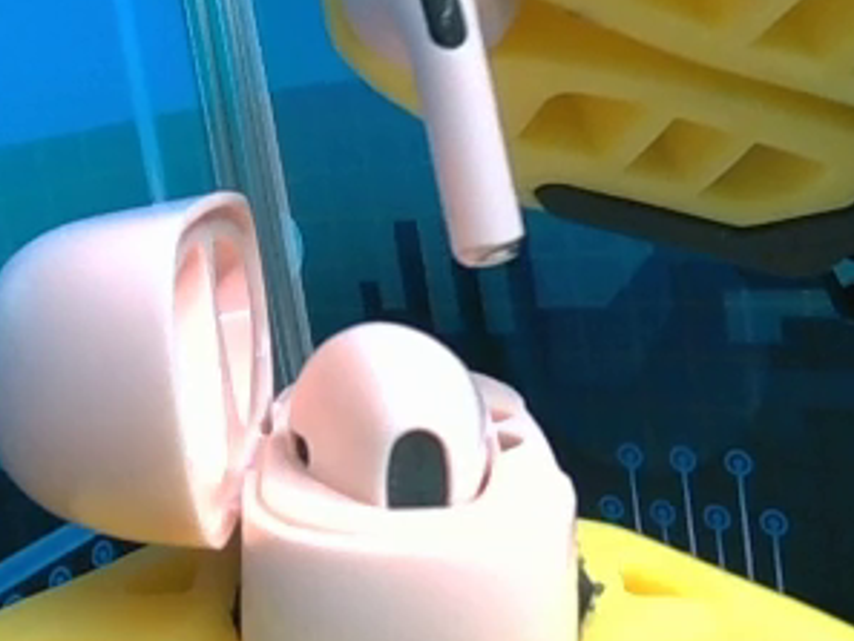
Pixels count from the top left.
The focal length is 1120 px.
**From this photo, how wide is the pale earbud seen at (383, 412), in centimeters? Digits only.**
1.3

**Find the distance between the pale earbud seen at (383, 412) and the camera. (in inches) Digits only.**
2.6

